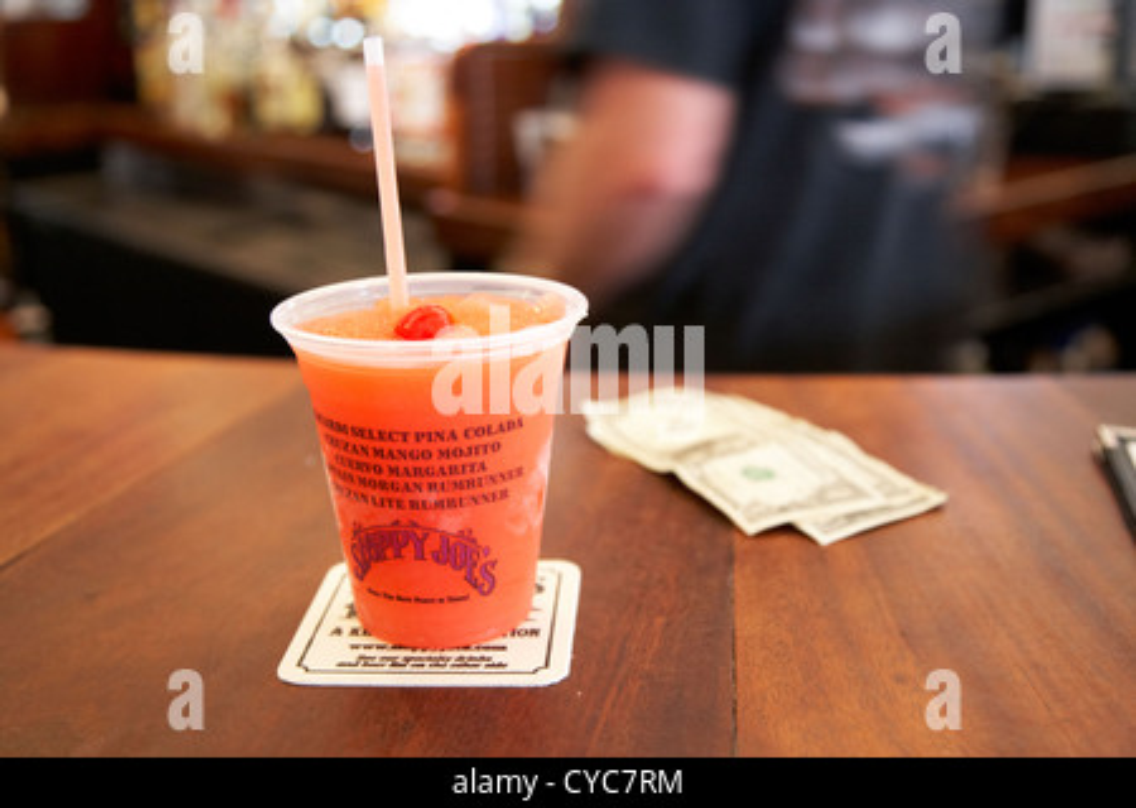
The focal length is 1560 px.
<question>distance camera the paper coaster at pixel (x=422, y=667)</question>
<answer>0.503 meters</answer>
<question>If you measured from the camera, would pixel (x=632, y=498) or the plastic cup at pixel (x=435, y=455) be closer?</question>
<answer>the plastic cup at pixel (x=435, y=455)</answer>
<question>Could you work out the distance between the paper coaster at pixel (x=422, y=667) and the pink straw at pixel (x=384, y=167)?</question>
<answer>0.161 meters</answer>
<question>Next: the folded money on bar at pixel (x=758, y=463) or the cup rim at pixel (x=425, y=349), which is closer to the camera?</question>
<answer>the cup rim</answer>
